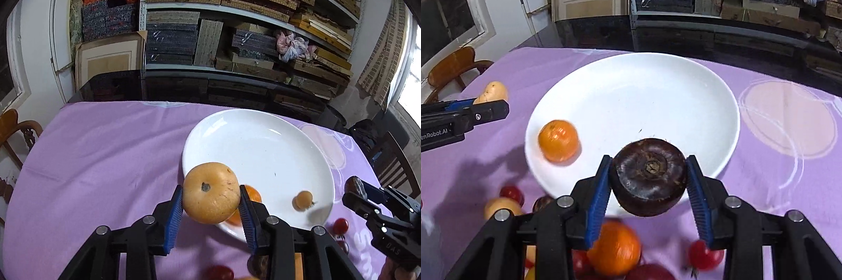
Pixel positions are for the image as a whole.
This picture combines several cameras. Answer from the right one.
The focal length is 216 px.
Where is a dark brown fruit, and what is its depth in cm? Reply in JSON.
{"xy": [649, 176], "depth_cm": 10.5}
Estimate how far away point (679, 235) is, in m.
0.17
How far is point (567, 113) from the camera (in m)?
0.30
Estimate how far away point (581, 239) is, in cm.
6.1
